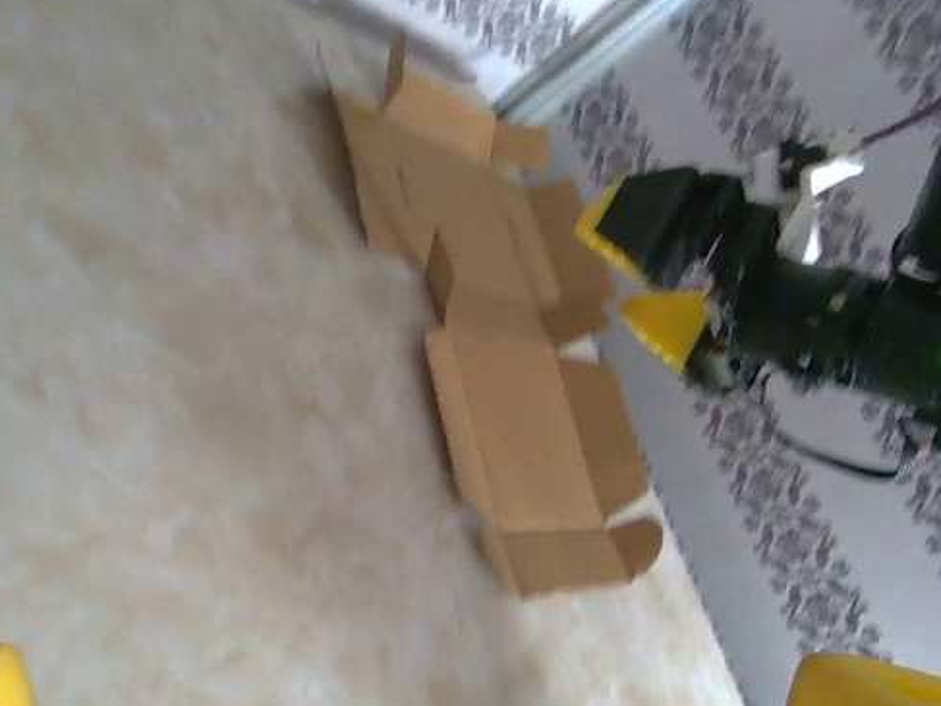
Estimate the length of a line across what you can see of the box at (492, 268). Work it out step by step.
True size ~ 43.7 cm
Edges: (422, 76), (607, 583)
Size in the image = sqrt((607 - 422)**2 + (583 - 76)**2) = 540 px
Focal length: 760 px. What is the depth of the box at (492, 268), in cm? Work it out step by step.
Distance from the camera = focal length * true size / size in the image = 760 * 43.7 / 540 = 61.5 cm
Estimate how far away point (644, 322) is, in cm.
49.2
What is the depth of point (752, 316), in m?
0.389
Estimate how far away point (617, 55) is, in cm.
78.6
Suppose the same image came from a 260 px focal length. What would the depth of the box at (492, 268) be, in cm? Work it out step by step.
Distance from the camera = focal length * true size / size in the image = 260 * 43.7 / 540 = 21.0 cm
